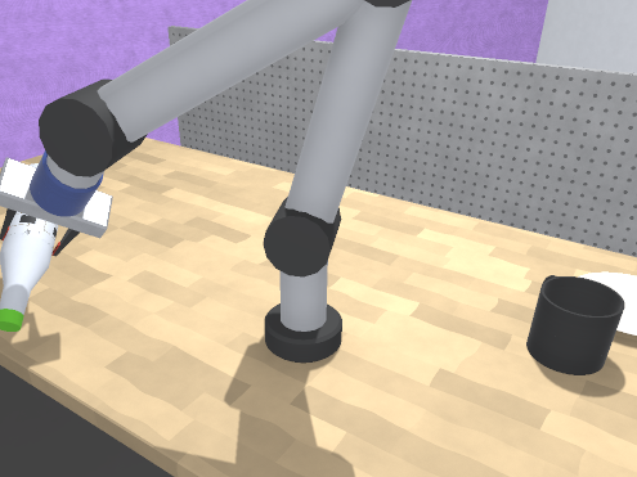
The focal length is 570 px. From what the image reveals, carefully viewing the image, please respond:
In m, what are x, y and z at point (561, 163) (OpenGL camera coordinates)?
(0.478, 0.144, -1.173)

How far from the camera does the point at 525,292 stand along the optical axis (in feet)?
2.747

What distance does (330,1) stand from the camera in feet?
1.657

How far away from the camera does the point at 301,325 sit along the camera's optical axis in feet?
2.228

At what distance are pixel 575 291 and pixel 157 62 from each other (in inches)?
21.67

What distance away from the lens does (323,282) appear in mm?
666

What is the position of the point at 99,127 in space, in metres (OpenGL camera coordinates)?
(-0.198, 0.099, -0.519)

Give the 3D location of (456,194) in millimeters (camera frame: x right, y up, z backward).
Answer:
(308, 96, -1318)

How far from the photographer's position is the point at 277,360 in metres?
0.687

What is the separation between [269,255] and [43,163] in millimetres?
254

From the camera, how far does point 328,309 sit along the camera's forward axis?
2.384ft

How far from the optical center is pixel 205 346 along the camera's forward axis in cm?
70.8

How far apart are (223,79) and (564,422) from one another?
49.1 cm

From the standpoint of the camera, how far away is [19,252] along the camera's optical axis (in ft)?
2.288

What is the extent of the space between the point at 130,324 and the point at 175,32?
108.5 centimetres

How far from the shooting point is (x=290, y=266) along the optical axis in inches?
24.82

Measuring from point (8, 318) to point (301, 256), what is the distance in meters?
0.362
